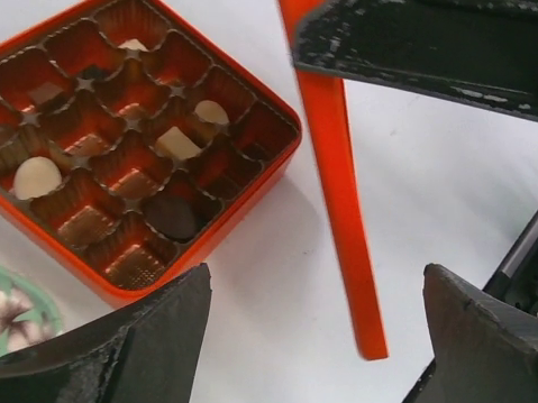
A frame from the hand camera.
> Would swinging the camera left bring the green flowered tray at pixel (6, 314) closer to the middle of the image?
yes
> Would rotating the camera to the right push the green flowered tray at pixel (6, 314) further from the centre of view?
yes
